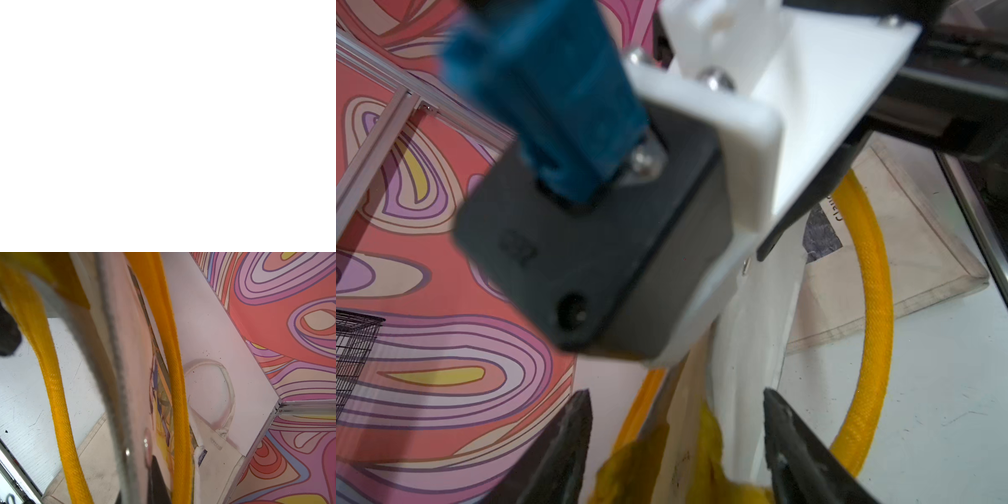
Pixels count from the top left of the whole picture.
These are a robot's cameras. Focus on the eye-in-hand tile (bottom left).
Depth reading at point (261, 369)?
A) 1.172 metres B) 0.656 metres
B

Please estimate how far point (43, 487) lies from point (238, 284).
A) 0.419 metres B) 0.755 metres
B

So how far away from us is point (43, 487) in this picture?
A) 0.261 metres B) 0.122 metres
A

How distant is point (325, 493) from point (9, 485)?
A) 1.448 metres B) 0.667 metres
B

Based on this photo, what's the distance between point (261, 369) and point (303, 321)?
A) 0.291 metres B) 0.121 metres C) 0.187 metres D) 0.452 metres
C

